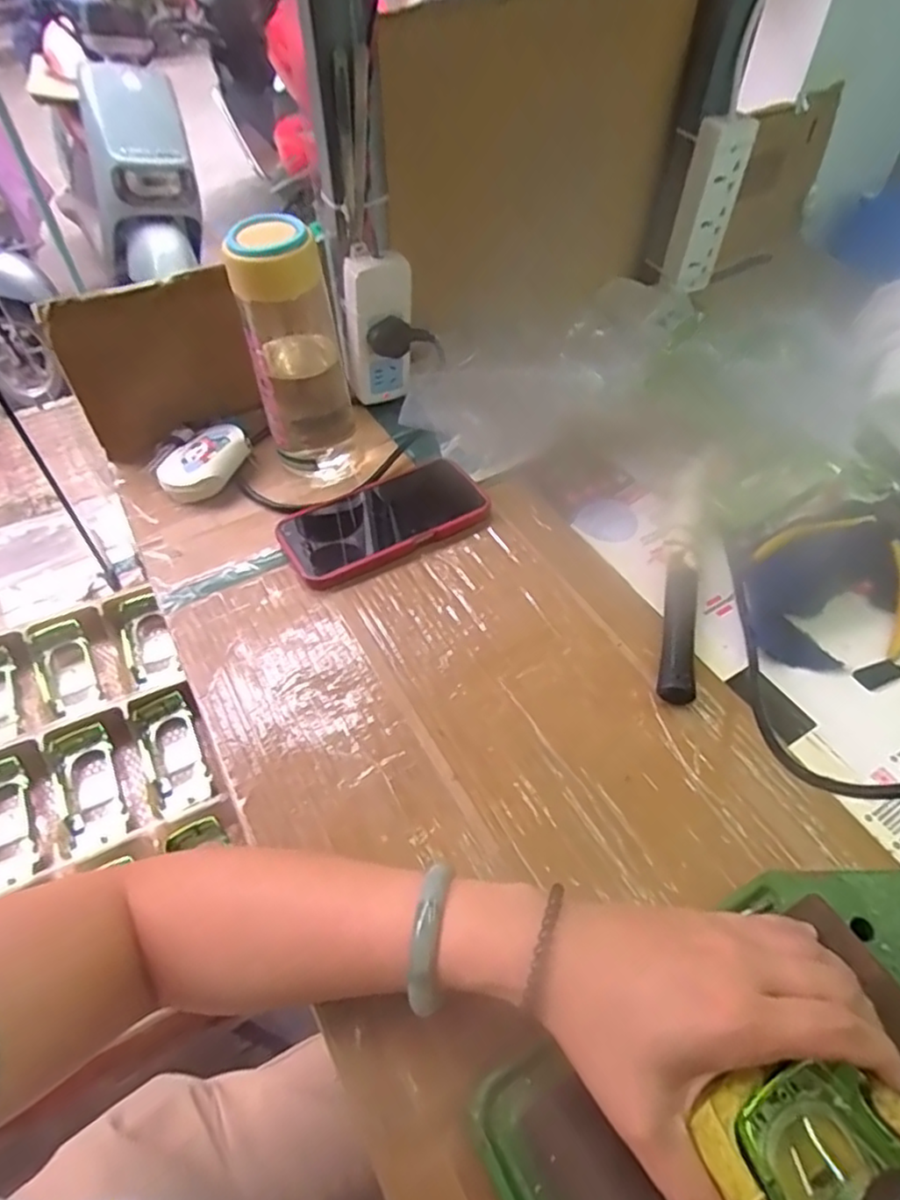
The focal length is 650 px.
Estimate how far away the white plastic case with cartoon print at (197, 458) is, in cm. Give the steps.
Edges: (165, 492), (247, 437)
Real size ≈ 8.6 cm
Size in pixels = √((247 - 165)² + (492 - 437)²) = 99 px
Depth = focal length × real size / size in pixels = 650 × 8.6 / 99 = 56.5 cm
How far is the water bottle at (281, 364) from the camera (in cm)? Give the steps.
Edges: (261, 213), (322, 483)
Real size ≈ 22.2 cm
Size in pixels = √((322 - 261)² + (483 - 213)²) = 277 px
Depth = focal length × real size / size in pixels = 650 × 22.2 / 277 = 52.1 cm
